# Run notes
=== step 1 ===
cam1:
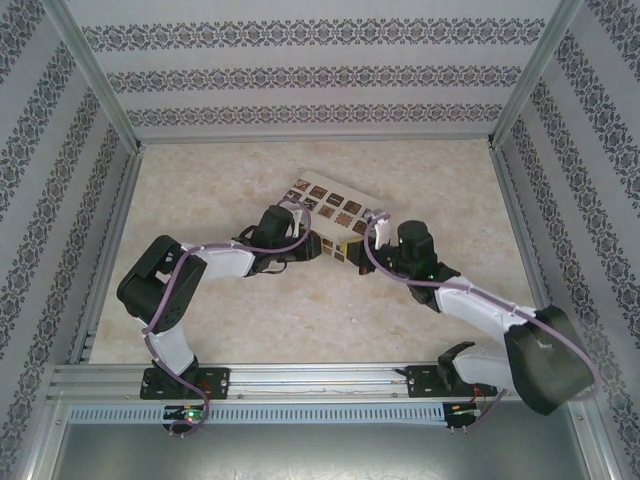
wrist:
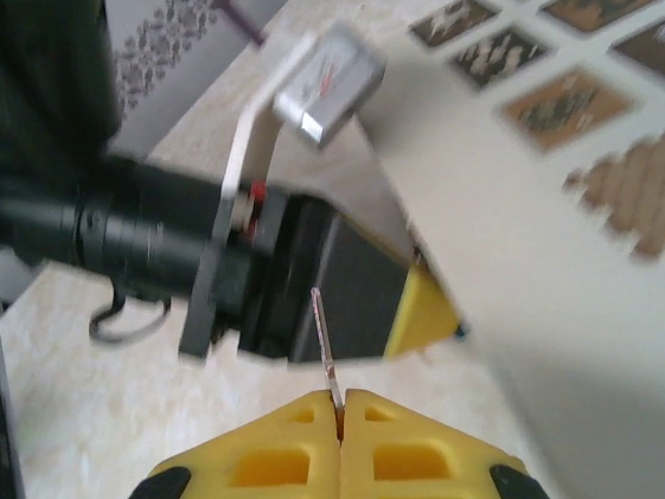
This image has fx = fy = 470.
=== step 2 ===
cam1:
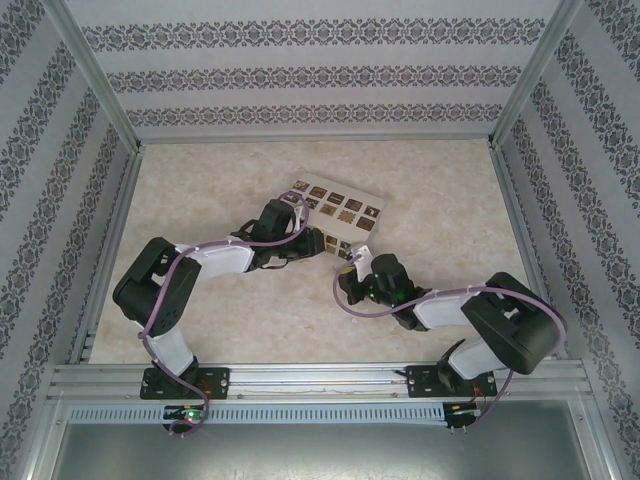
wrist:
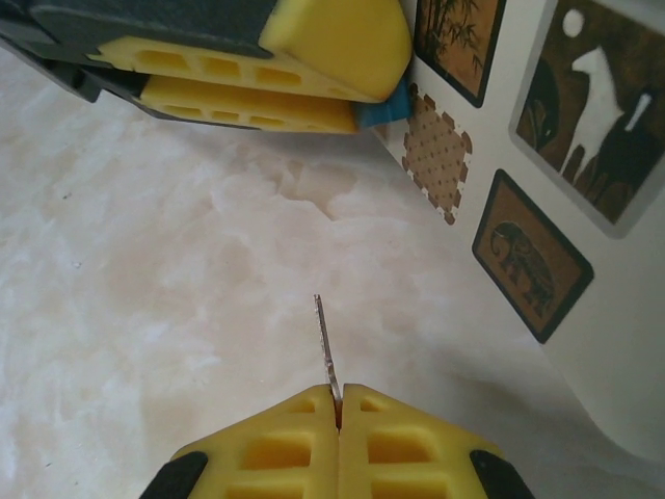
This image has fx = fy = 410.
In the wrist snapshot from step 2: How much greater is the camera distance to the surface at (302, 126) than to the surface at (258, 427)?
Roughly 1.9 in.

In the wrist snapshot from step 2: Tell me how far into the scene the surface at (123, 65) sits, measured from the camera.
The camera is 3.3 in from the surface at (123, 65).

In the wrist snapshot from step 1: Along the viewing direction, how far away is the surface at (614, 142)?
Somewhere near 5.9 in.

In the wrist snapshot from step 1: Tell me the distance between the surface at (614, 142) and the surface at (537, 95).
~1.6 in

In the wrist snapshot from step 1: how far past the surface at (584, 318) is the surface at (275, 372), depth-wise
Roughly 7.1 in.

